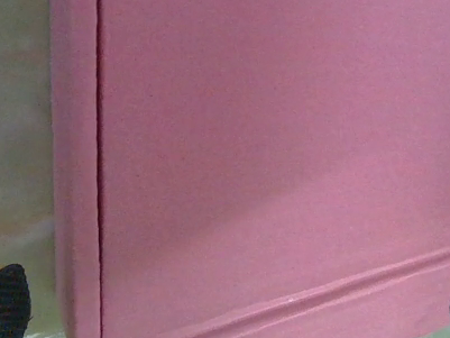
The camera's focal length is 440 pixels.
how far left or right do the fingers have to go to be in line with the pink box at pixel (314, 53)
0.019 metres right.
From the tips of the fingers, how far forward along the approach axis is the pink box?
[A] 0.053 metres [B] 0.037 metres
B
